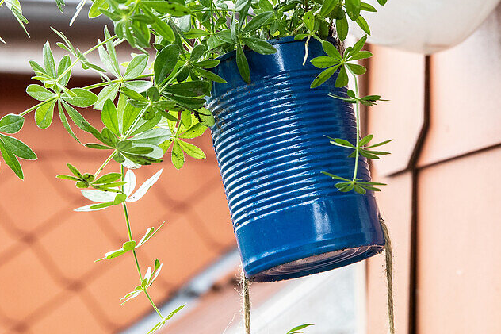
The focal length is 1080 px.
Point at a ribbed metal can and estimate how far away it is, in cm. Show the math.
Position in the image: (288, 165)
Endpoints: (259, 54), (317, 272)
Span in the image = sqrt((317 - 259)**2 + (272 - 54)**2) = 226 px
Actual span ~ 10.8 cm
Distance = focal length * actual span / span in the image = 1080 * 10.8 / 226 = 51.6 cm
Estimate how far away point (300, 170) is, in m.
0.512
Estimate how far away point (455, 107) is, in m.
0.752
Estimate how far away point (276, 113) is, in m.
0.516
